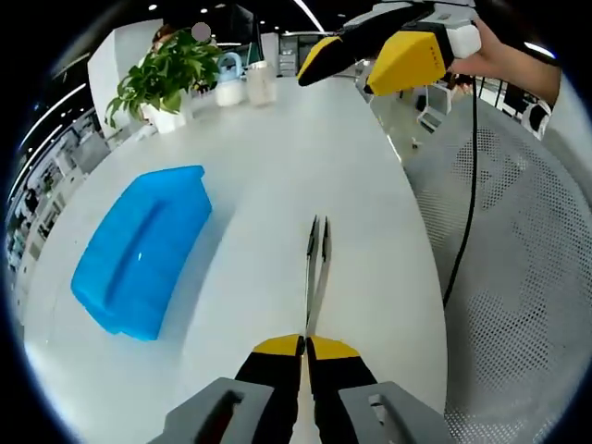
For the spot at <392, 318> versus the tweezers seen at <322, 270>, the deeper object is the tweezers seen at <322, 270>.
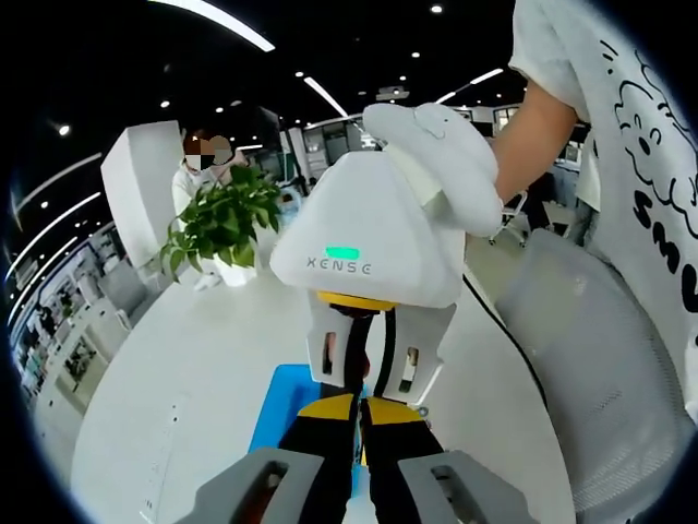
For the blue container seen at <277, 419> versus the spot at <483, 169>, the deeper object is the blue container seen at <277, 419>.
